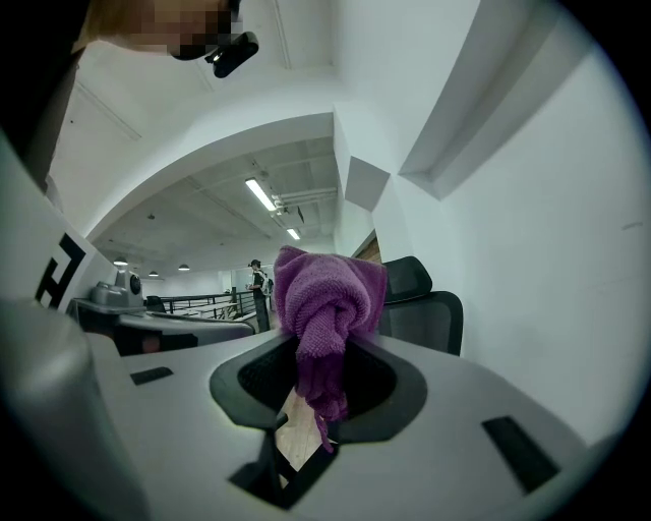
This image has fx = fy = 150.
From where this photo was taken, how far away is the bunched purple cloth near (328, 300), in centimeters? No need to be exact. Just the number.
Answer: 9
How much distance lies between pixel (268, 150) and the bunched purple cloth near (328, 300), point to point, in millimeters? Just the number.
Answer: 2863
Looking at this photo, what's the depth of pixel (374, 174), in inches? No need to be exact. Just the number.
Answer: 26
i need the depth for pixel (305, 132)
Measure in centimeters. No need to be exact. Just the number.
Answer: 97
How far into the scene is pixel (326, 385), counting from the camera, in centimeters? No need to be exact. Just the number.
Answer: 8
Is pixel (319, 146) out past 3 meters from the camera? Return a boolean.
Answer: False
